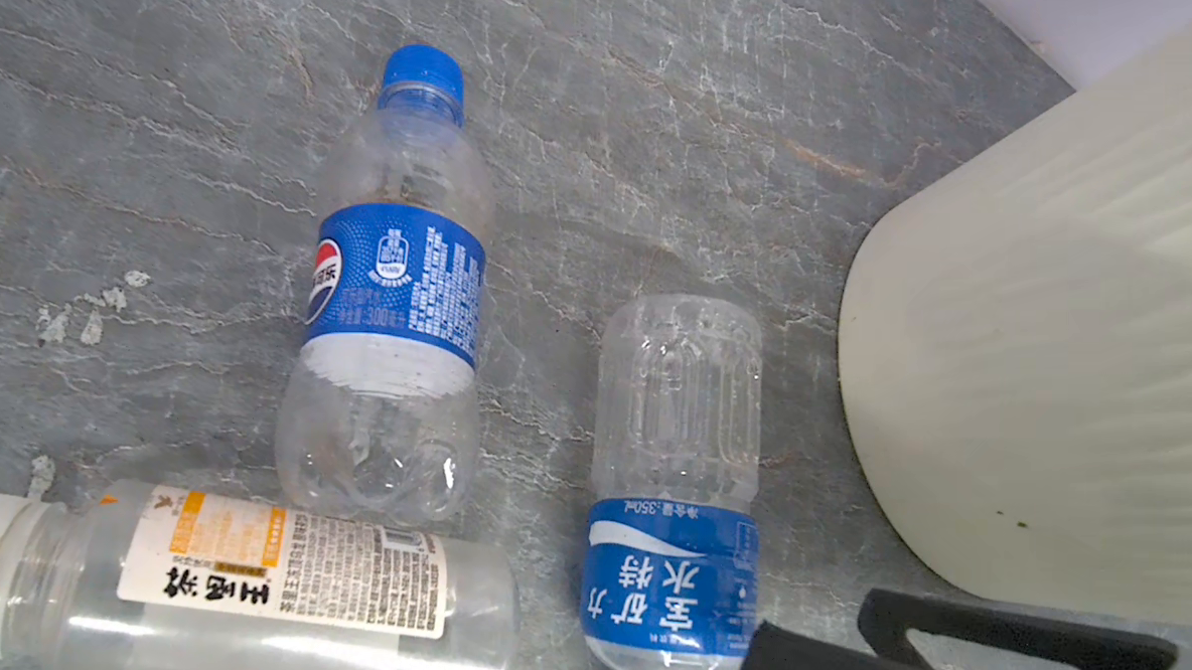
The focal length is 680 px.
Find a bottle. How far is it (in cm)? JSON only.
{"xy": [376, 449], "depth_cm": 19.6}
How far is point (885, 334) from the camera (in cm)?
32.6
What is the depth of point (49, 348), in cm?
22.0
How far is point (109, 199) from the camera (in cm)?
23.3
